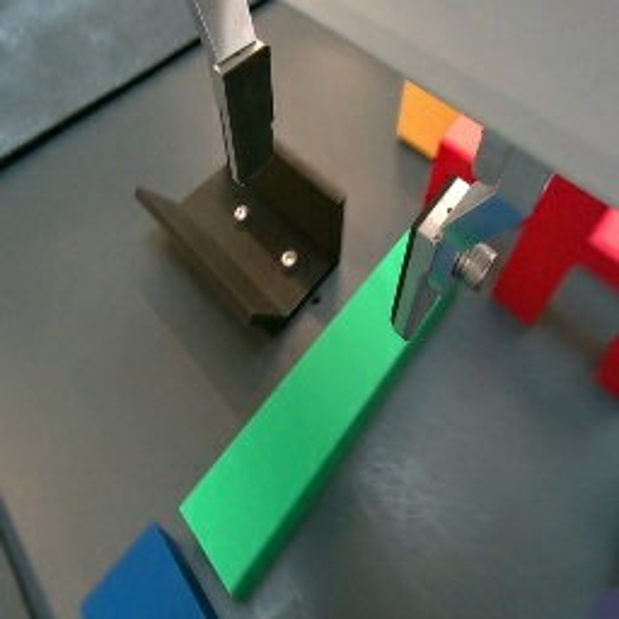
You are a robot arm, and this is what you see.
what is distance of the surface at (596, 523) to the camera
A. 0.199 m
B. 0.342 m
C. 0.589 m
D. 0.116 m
A.
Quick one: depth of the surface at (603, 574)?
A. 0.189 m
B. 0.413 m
A.
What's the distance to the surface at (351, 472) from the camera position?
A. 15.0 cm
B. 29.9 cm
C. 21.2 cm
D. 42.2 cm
C.
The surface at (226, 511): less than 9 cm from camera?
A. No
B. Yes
A.
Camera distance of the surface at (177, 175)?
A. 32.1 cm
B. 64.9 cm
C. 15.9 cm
A.
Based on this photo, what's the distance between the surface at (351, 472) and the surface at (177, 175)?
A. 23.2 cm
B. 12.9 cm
A.
